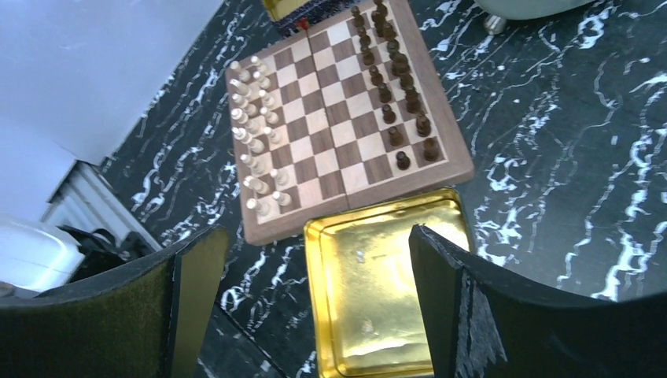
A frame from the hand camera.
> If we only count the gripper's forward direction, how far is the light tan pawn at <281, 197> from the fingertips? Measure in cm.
Estimated 17.7cm.
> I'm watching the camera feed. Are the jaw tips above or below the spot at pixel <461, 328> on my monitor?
The jaw tips appear above the spot at pixel <461, 328> in the camera image.
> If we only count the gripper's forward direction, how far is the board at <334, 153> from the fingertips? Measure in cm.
Estimated 22.7cm.
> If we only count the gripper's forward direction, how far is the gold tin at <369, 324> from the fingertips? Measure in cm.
Estimated 4.7cm.
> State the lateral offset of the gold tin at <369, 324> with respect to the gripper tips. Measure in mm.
Roughly 47mm right.
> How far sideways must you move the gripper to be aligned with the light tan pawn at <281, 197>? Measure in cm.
5.3cm left or so.
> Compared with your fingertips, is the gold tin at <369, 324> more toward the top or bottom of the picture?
The gold tin at <369, 324> is nearer the bottom of the picture than the fingertips.
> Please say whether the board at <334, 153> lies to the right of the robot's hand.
Yes.
